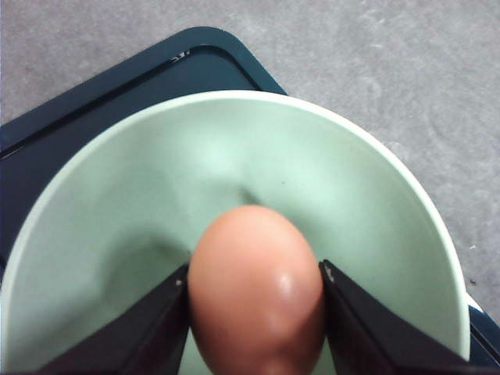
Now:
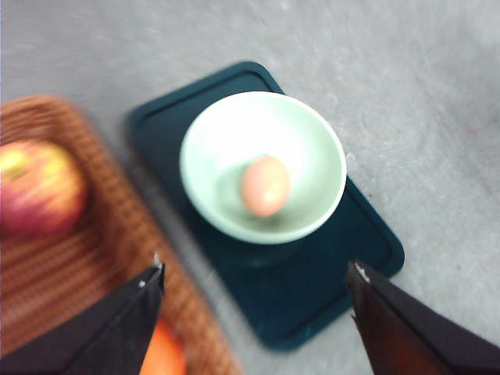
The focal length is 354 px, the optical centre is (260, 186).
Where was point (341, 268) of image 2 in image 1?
out of view
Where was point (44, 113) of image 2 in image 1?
out of view
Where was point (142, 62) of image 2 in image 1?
out of view
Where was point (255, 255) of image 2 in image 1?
out of view
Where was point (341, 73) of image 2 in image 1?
[380, 35]
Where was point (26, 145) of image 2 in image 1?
out of view
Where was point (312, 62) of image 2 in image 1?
[323, 21]
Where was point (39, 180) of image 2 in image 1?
out of view
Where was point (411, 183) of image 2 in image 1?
out of view
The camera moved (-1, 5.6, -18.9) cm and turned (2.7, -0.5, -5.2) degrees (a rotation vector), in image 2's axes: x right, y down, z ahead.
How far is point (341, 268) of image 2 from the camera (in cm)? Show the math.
Match in image 1: out of view, so can't triangulate
Depth by eye ≈ 32.7 cm
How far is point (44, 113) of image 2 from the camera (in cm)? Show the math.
Match in image 1: out of view, so can't triangulate
Depth by eye ≈ 28.1 cm
